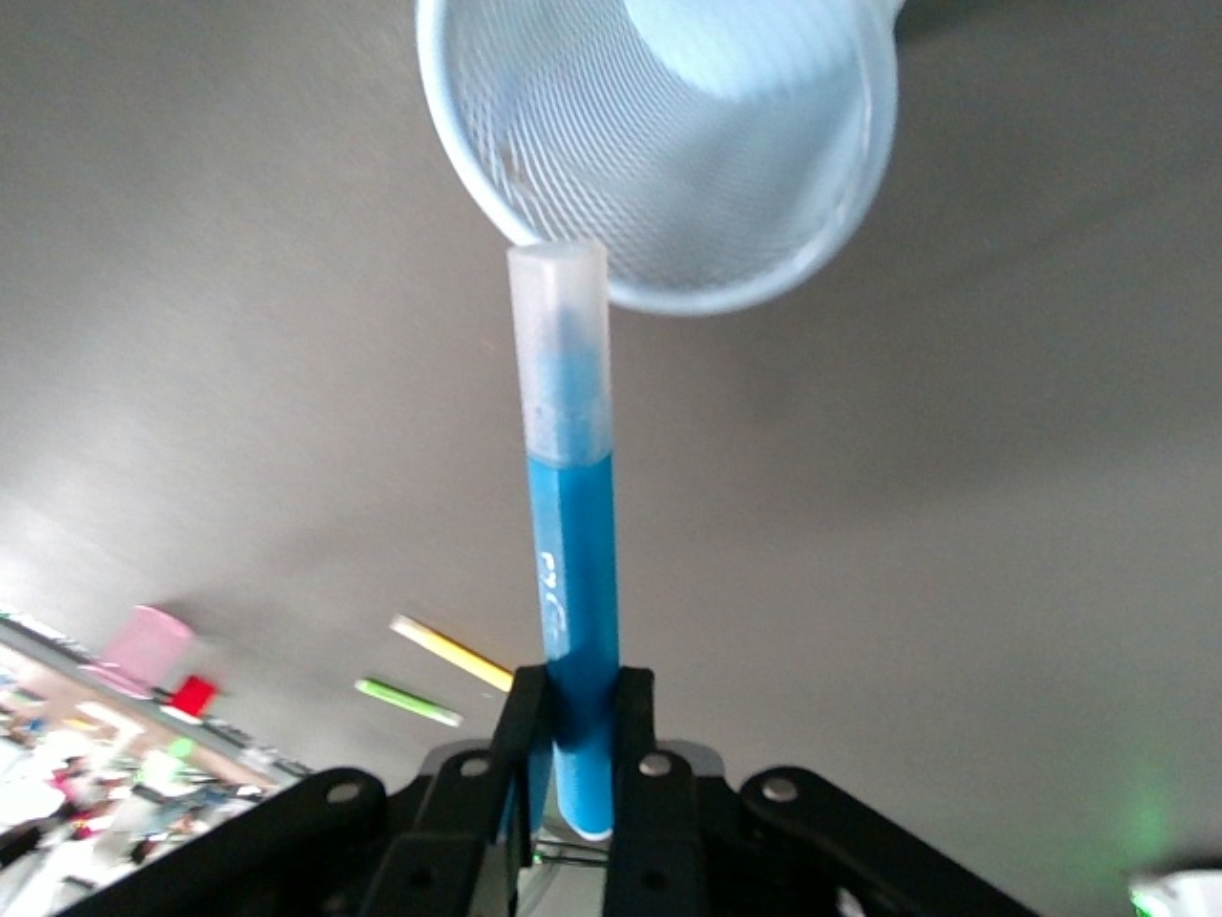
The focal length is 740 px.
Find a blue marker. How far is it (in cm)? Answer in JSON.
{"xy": [558, 277], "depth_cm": 10.9}
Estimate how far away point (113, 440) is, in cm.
59.8
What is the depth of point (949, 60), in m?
0.20
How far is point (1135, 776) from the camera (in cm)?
46.9
